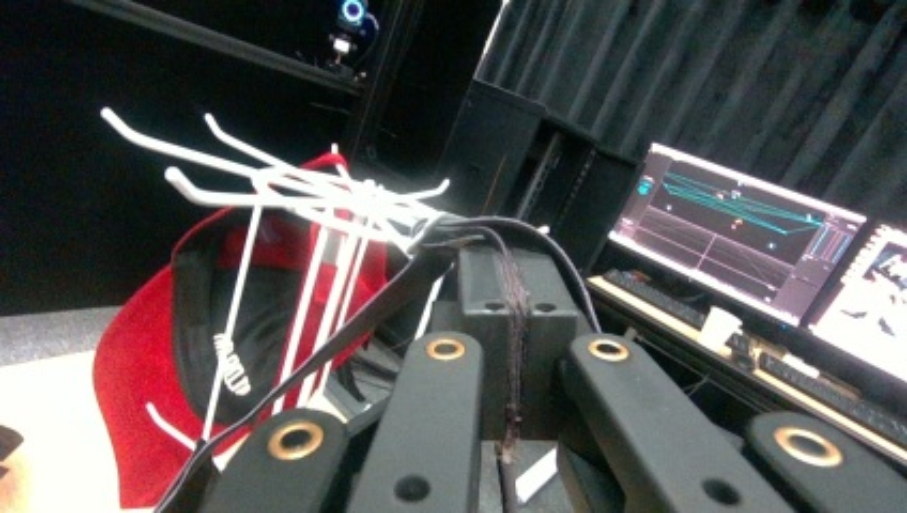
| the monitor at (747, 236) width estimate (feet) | 1 |
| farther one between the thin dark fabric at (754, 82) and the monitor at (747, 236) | thin dark fabric |
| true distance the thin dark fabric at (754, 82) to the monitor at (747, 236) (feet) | 2 |
